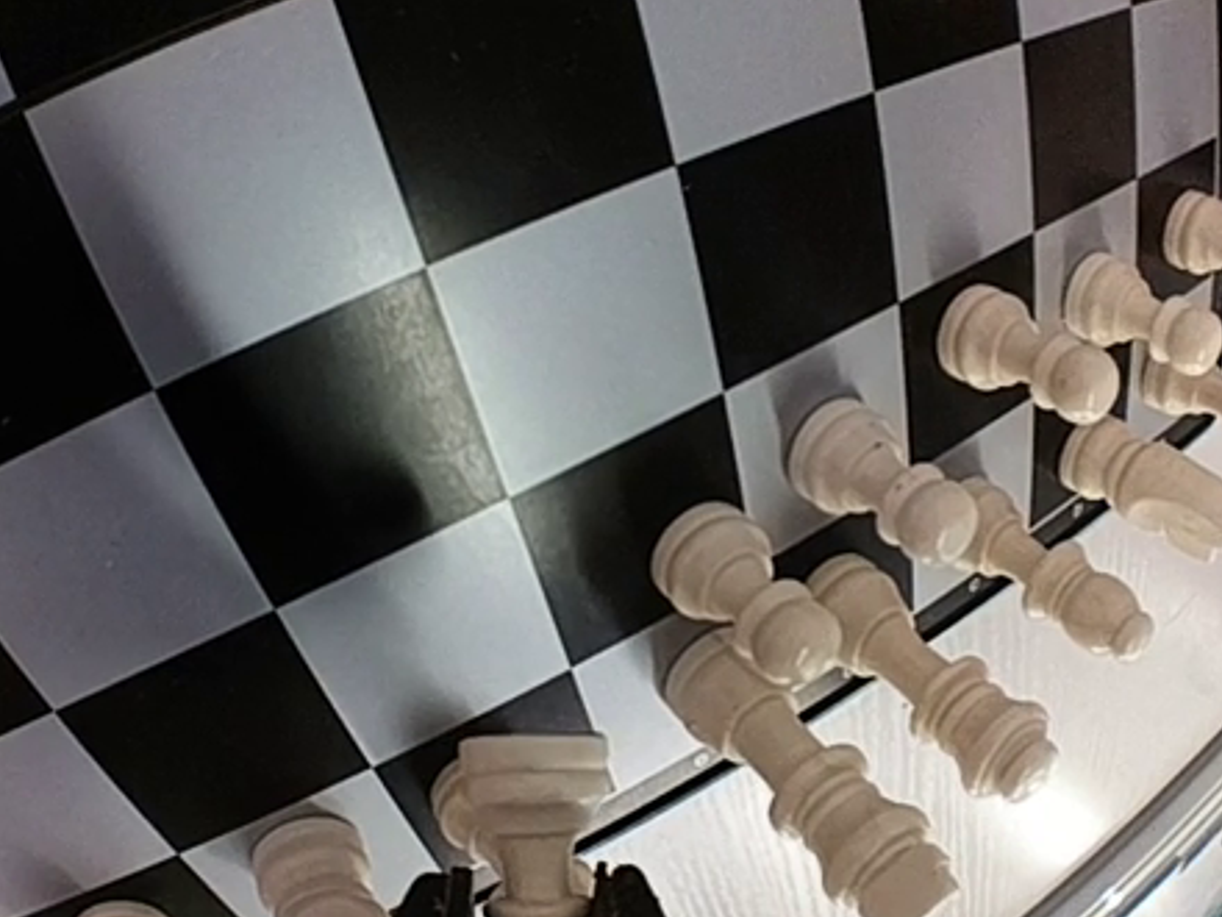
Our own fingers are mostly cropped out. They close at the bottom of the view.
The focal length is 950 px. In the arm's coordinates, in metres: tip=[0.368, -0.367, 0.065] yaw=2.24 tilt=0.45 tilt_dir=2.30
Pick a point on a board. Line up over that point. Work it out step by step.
Board: at (226, 357)
Where the gripper would land: (525, 915)
Offset right in the picture ≈ -0.017 m
Offset up in the picture ≈ 0.054 m
Picture right, in the arm's axes = (cos(yaw), sin(yaw)) = (cos(2.24), sin(2.24)) = (-0.620, 0.784)
Picture up, in the arm's axes = (-sin(yaw), cos(yaw)) = (-0.784, -0.620)
Move = offset right * picture right + offset up * picture up = -0.017 * (-0.620, 0.784) + 0.054 * (-0.784, -0.620) = (-0.032, -0.047) m
New position = tip + move = (0.368, -0.367) + (-0.032, -0.047) = (0.336, -0.414) m
Length of the move = sqrt((-0.032)^2 + (-0.047)^2) = 0.057 m
Already lined up (within 0.02 m)? 0.057 >= 0.02, so no
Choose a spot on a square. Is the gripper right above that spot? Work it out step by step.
Square: at (495, 40)
Where the gripper would land: (525, 915)
Offset right in the picture ≈ 0.013 m (as if seen from straight overhead; perspective puts the point's pixel left of the landing spot)
Offset up in the picture ≈ 0.085 m
Picture right, in the arm's axes = (cos(yaw), sin(yaw)) = (cos(2.24), sin(2.24)) = (-0.620, 0.784)
Picture up, in the arm's axes = (-sin(yaw), cos(yaw)) = (-0.784, -0.620)
Move = offset right * picture right + offset up * picture up = 0.013 * (-0.620, 0.784) + 0.085 * (-0.784, -0.620) = (-0.075, -0.043) m
New position = tip + move = (0.368, -0.367) + (-0.075, -0.043) = (0.293, -0.410) m
Length of the move = sqrt((-0.075)^2 + (-0.043)^2) = 0.086 m
Lined up (within 0.02 m)? 0.086 >= 0.02, so no
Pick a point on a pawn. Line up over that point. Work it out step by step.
Pawn: at (1115, 309)
Where the gripper would land: (525, 915)
Offset right in the picture ≈ 0.121 m
Offset up in the picture ≈ 0.048 m
Picture right, in the arm's axes = (cos(yaw), sin(yaw)) = (cos(2.24), sin(2.24)) = (-0.620, 0.784)
Picture up, in the arm's axes = (-sin(yaw), cos(yaw)) = (-0.784, -0.620)
Move = offset right * picture right + offset up * picture up = 0.121 * (-0.620, 0.784) + 0.048 * (-0.784, -0.620) = (-0.113, 0.065) m
New position = tip + move = (0.368, -0.367) + (-0.113, 0.065) = (0.255, -0.302) m
Length of the move = sqrt((-0.113)^2 + 0.065^2) = 0.130 m
Already lined up (within 0.02 m)? 0.130 >= 0.02, so no
